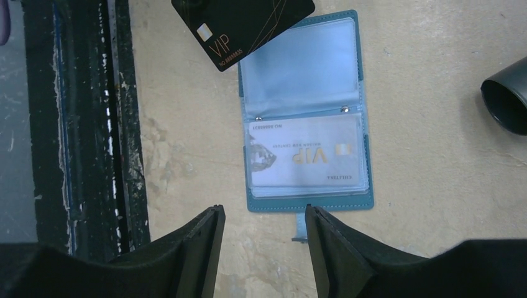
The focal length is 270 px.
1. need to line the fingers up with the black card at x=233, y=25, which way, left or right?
left
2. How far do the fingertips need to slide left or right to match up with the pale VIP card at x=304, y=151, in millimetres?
right by 33 millimetres
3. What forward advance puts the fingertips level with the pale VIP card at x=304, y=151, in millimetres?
roughly 76 millimetres
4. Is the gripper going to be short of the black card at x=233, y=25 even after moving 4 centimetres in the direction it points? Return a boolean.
true
